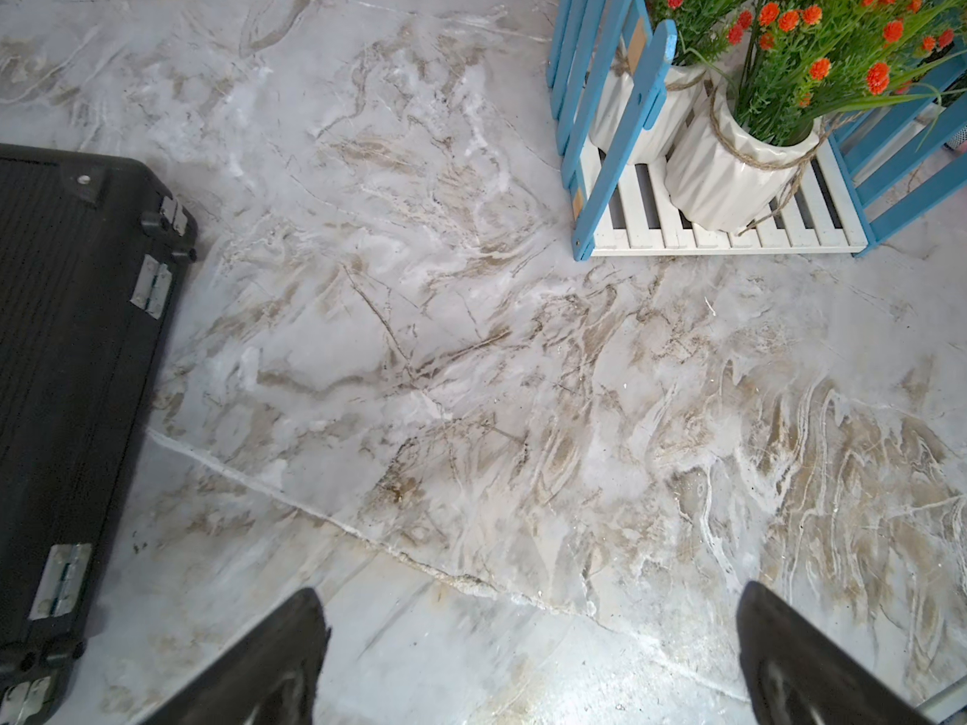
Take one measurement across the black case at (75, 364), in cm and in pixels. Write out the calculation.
True size ≈ 26.3 cm
Opposite edges: (75, 153), (75, 659)
Apparent size = 659 − 153 = 506 px
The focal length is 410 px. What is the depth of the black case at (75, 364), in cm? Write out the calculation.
Depth = focal length × true size ÷ apparent size = 410 × 26.3 ÷ 506 = 21.3 cm
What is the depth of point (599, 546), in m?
0.28
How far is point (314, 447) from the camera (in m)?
0.27
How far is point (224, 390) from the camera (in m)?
0.28
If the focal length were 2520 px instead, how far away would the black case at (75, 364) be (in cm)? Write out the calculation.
Depth = focal length × true size ÷ apparent size = 2520 × 26.3 ÷ 506 = 131.0 cm
